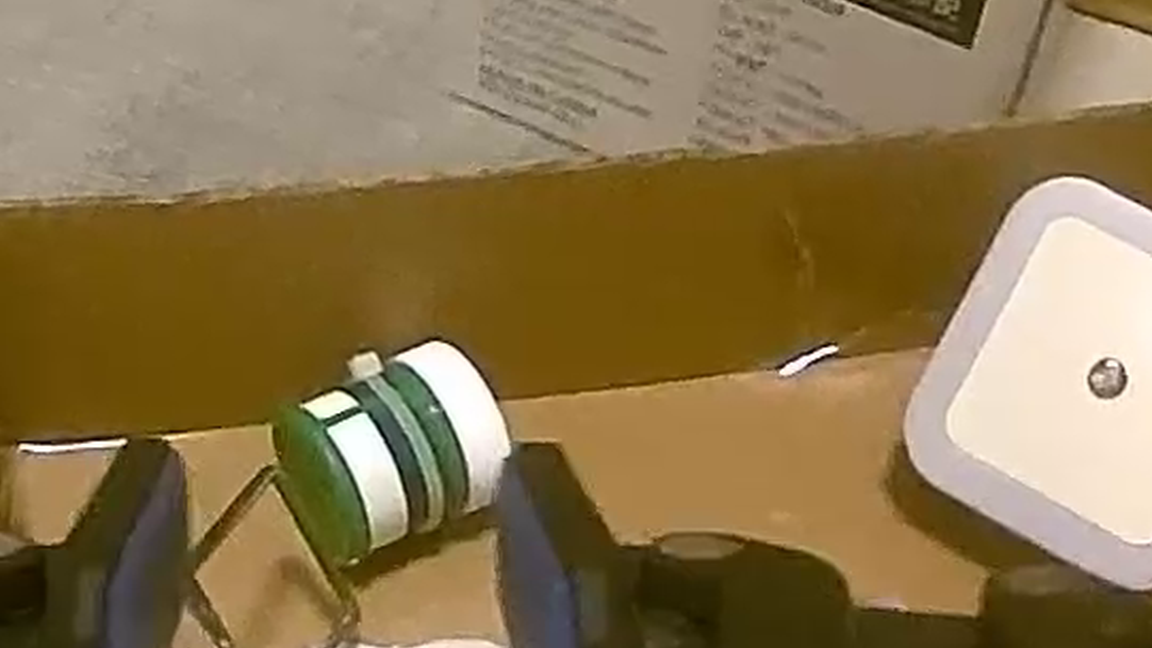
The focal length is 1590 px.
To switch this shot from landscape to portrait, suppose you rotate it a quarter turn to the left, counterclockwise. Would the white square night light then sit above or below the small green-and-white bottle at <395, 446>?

Above.

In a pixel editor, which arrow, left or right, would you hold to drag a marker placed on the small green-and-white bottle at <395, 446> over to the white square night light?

Right.

